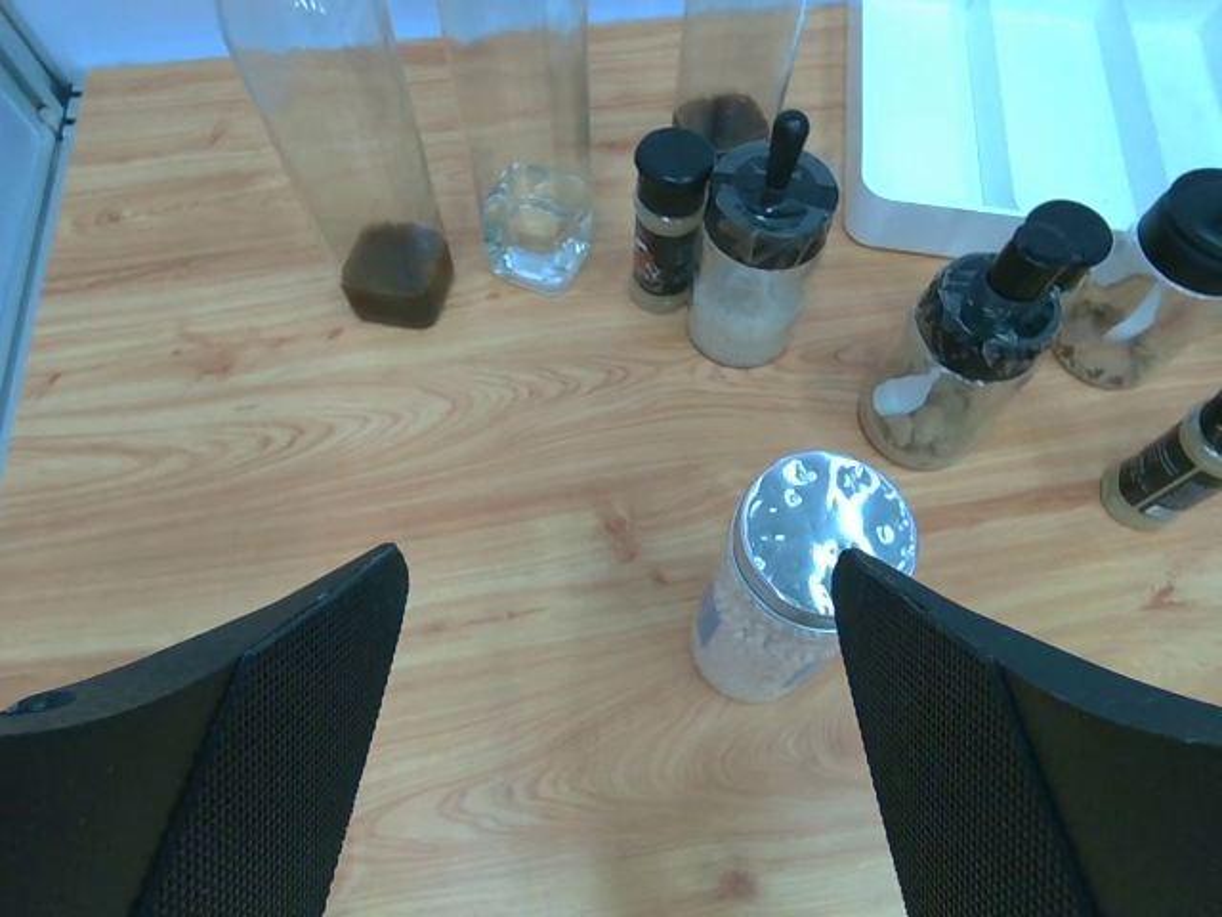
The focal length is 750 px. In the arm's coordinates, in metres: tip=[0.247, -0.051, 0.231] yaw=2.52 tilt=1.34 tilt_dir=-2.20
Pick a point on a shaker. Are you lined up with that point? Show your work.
Shaker: pixel (774, 195)
Spot straight below the gripper: (616, 729)
Error right in the picture ≈ 0.072 m
Error up in the picture ≈ 0.221 m
Picture right, in the arm's axes = (cos(yaw), sin(yaw)) = (cos(2.52), sin(2.52)) = (-0.813, 0.582)
Picture up, in the arm's axes = (-sin(yaw), cos(yaw)) = (-0.582, -0.813)
Move = error right × picture right + error up × picture up = 0.072 × (-0.813, 0.582) + 0.221 × (-0.582, -0.813) = (-0.187, -0.138) m
Goal = tip + move = (0.247, -0.051) + (-0.187, -0.138) = (0.060, -0.189) m
Length of the move = √((-0.187)² + (-0.138)²) = 0.232 m
Lined up (within 0.02 m)? 0.232 ≥ 0.02, so no
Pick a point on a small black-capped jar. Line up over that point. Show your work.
Small black-capped jar: pixel (673, 157)
Spot straight below the gripper: (616, 729)
Error right in the picture ≈ 0.026 m
Error up in the picture ≈ 0.252 m
Picture right, in the arm's axes = (cos(yaw), sin(yaw)) = (cos(2.52), sin(2.52)) = (-0.813, 0.582)
Picture up, in the arm's axes = (-sin(yaw), cos(yaw)) = (-0.582, -0.813)
Move = error right × picture right + error up × picture up = 0.026 × (-0.813, 0.582) + 0.252 × (-0.582, -0.813) = (-0.168, -0.190) m
Goal = tip + move = (0.247, -0.051) + (-0.168, -0.190) = (0.079, -0.241) m
Length of the move = √((-0.168)² + (-0.190)²) = 0.254 m
Lined up before the move (within 0.02 m)? 0.254 ≥ 0.02, so no
